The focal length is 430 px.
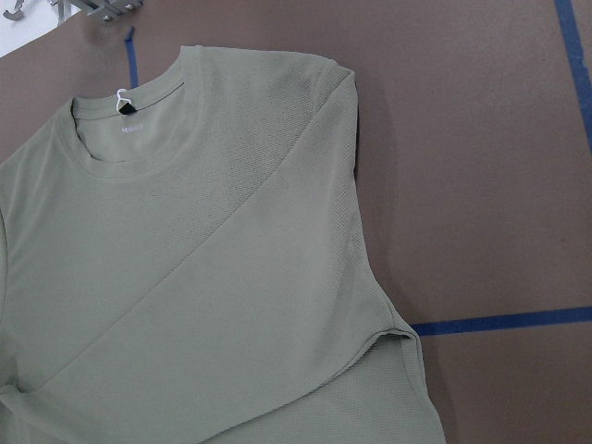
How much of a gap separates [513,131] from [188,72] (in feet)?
1.022

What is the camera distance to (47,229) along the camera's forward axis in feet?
1.663

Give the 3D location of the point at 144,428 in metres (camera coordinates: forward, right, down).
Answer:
(0.428, -0.153, 0.209)

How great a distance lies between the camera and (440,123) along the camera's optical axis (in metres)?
0.340

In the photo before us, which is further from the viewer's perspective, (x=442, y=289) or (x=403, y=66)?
(x=403, y=66)

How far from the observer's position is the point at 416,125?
0.347 meters

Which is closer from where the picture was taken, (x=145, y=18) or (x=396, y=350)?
(x=396, y=350)

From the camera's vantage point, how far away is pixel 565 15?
0.310 metres

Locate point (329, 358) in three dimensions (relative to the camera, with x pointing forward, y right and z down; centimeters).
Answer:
(35.3, 2.7, 11.4)

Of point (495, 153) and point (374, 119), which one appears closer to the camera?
point (495, 153)

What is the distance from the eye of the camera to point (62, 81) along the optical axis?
0.515 meters

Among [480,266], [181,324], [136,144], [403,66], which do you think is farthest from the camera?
[136,144]

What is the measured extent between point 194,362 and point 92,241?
183mm

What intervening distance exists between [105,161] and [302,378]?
31.8 centimetres

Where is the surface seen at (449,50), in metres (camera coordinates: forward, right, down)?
(0.341, 0.121, -0.136)

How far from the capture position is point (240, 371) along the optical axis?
390 mm

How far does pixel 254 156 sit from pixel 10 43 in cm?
59.7

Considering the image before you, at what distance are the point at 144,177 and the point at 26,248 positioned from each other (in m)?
0.198

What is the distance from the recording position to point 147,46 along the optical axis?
465 millimetres

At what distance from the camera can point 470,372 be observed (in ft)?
1.048

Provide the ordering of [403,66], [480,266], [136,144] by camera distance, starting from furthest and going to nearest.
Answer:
[136,144]
[403,66]
[480,266]

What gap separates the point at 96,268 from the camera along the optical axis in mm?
471

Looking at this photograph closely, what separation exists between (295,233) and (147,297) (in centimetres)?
17.7
